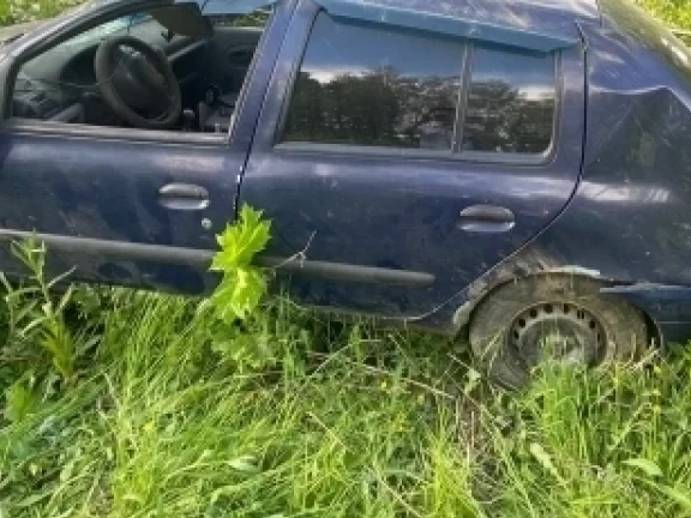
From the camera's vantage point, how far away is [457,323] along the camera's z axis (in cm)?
257

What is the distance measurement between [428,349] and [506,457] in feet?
1.83

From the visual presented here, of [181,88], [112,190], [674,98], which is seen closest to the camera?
[674,98]

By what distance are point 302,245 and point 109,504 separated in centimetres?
99

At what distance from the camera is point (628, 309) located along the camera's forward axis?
8.04ft

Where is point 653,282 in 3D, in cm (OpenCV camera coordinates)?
(102, 8, 233)

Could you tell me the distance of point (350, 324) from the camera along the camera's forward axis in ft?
9.03

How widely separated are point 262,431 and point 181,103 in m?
1.36

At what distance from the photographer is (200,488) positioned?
2247mm

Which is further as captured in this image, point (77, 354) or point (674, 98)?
point (77, 354)

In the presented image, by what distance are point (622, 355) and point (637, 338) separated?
81mm

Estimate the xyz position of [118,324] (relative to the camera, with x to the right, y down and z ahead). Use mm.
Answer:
(-833, 237, 2783)

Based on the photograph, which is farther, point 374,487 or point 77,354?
point 77,354

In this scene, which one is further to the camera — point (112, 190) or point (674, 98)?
point (112, 190)

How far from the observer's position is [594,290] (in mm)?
2408

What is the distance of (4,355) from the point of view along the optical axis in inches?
110

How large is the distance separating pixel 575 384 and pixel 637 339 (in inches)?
11.8

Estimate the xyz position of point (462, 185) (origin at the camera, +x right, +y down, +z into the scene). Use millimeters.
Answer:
(381, -240, 2316)

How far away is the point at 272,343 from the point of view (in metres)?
2.61

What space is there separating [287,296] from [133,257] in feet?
1.86

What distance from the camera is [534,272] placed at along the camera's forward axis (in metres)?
2.40

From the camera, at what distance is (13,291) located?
2660mm

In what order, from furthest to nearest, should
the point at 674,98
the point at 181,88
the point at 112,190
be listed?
the point at 181,88 > the point at 112,190 > the point at 674,98
